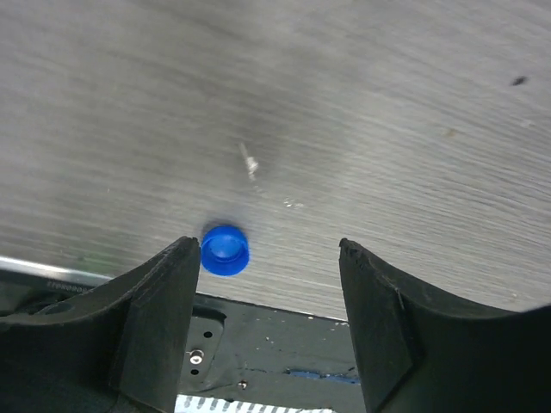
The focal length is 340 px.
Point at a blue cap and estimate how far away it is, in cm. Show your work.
Location: (225, 249)
Opposite edges: (225, 224), (225, 276)
Apparent span = 276 - 224 = 52 px
True span ~ 3.4 cm
Depth = focal length * true span / apparent span = 340 * 3.4 / 52 = 22.2 cm
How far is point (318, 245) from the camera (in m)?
0.225
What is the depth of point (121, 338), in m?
0.074
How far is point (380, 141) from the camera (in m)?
0.197
